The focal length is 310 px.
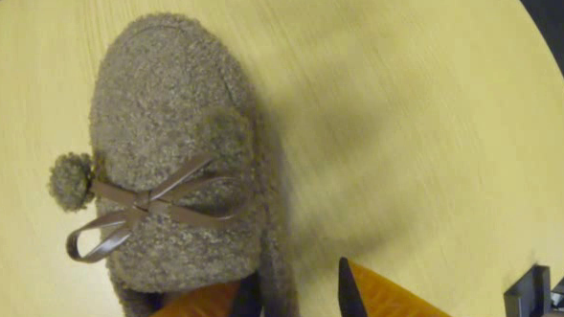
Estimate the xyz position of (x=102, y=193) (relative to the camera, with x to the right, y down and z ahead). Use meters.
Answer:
(-0.066, 0.015, 0.102)

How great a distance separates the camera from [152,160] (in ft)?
0.34

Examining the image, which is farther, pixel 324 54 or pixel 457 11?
pixel 457 11

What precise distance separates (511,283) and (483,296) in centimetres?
4.1

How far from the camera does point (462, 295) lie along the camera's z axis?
0.19m

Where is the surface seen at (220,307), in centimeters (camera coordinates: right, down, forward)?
(-2.3, 6.0, 9.8)

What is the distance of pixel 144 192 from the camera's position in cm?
10.0

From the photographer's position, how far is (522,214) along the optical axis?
0.22 m

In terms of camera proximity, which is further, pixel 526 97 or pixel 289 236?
pixel 526 97

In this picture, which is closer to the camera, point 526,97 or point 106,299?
point 106,299

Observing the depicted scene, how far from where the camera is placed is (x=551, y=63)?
0.27m

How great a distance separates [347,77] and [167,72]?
0.13m

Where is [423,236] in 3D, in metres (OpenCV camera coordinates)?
(0.096, 0.062, 0.194)

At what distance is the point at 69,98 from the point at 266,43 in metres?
0.14

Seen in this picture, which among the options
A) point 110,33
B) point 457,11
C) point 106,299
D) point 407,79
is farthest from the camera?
point 457,11

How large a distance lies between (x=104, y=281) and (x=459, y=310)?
0.25 m

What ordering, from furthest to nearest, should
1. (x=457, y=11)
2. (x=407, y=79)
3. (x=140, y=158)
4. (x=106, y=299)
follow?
(x=457, y=11) > (x=407, y=79) > (x=106, y=299) > (x=140, y=158)

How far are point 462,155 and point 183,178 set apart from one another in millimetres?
204

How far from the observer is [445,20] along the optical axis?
0.786 ft

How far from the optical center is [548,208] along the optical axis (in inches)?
8.93

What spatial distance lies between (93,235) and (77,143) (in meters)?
0.06

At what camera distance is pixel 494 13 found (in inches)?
10.37

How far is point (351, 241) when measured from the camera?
0.18m
